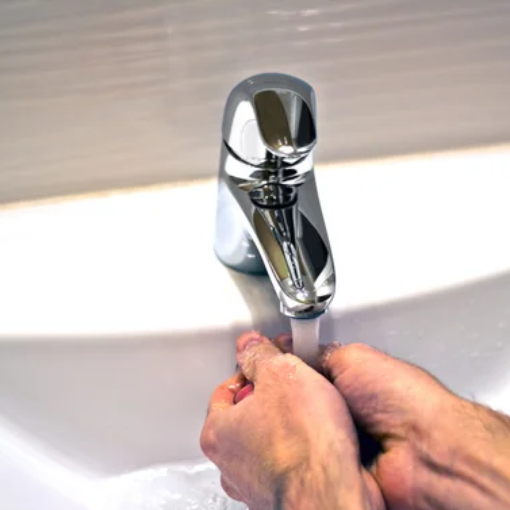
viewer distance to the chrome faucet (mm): 634
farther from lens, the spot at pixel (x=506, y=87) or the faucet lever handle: spot at pixel (x=506, y=87)
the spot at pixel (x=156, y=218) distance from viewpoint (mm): 757
